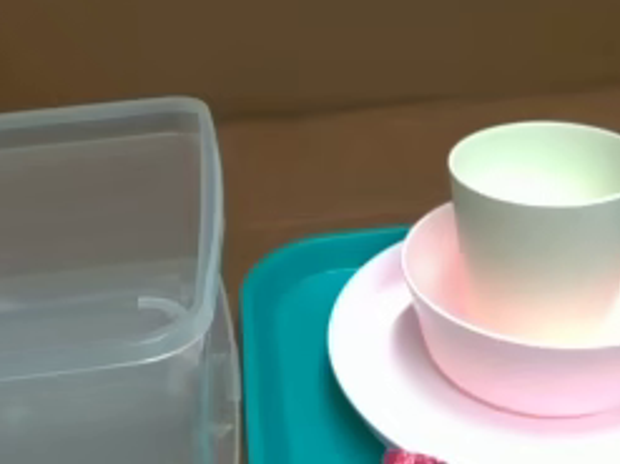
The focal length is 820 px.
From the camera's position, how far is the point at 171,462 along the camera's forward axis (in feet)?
0.866

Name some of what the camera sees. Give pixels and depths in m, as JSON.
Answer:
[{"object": "cup", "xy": [548, 224], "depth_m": 0.293}]

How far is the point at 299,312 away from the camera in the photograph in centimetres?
40.2

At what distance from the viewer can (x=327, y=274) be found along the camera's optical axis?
1.400 ft

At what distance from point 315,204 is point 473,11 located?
20.2 cm

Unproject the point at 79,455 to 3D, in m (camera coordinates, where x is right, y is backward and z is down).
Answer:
(-0.071, -0.249, 0.068)

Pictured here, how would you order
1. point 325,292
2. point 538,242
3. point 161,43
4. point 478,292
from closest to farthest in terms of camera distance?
1. point 538,242
2. point 478,292
3. point 325,292
4. point 161,43

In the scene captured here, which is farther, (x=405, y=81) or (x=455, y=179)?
(x=405, y=81)

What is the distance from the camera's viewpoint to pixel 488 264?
317mm

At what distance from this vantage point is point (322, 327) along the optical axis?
39.1 centimetres

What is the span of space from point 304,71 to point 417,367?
12.25 inches

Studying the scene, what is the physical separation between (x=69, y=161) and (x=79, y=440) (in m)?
0.175

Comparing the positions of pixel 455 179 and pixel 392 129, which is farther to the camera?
pixel 392 129

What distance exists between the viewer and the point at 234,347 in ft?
1.231

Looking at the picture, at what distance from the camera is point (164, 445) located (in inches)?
9.98

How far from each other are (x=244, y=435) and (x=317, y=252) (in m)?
0.121

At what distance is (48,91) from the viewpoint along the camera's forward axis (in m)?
0.591

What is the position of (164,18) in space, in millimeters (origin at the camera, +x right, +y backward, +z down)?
(-102, -570, -150)
